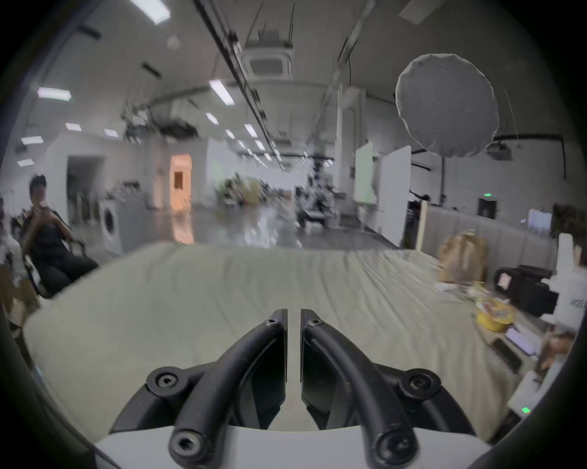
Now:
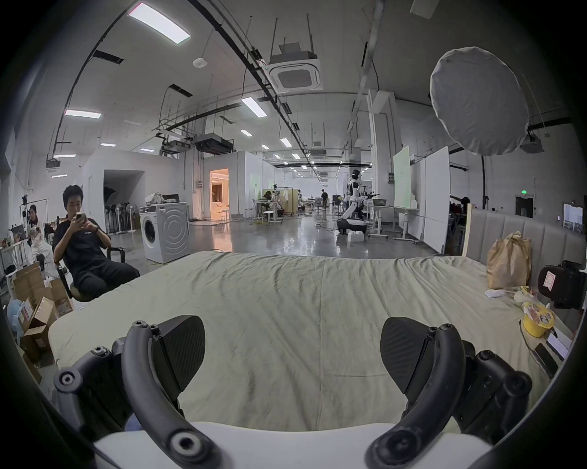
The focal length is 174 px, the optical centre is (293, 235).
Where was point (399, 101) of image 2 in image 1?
[370, 98]
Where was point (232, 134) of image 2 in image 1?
[197, 119]
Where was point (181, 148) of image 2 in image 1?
[145, 132]
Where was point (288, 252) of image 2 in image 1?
[249, 244]
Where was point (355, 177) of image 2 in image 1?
[316, 169]
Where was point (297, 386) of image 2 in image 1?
hidden
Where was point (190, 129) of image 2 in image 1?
[155, 112]
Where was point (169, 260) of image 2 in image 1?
[127, 252]
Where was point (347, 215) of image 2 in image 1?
[307, 207]
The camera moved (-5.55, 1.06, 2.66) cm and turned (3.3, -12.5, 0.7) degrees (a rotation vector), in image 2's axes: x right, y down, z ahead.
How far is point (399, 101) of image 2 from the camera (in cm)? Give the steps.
In image 1: (370, 98)
Lens distortion: too large to triangulate
Depth ≈ 459.3 cm
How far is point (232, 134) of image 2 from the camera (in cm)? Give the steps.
In image 1: (197, 119)
Lens distortion: too large to triangulate
Depth ≈ 639.2 cm
